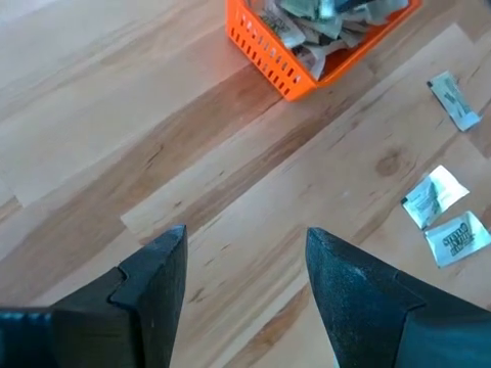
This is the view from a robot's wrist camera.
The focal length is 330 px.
Check whether the width of the thin packet @ <458, 238> is under 2 cm. Answer yes or no.
No.
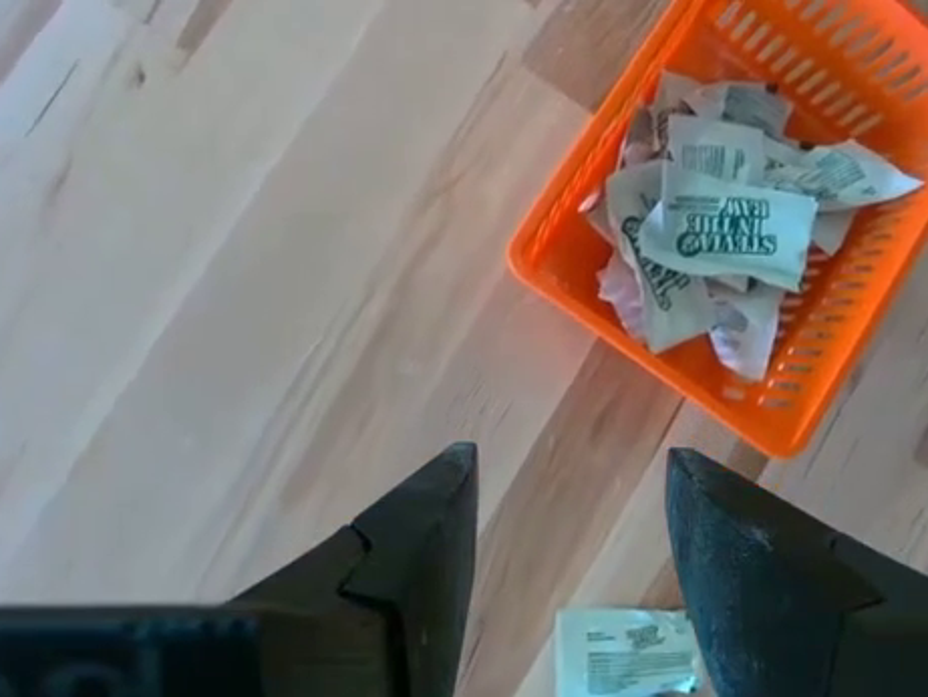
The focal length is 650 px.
Check whether the width of the pale packet @ <733, 230> is under 7 cm. Answer yes or no.
Yes.
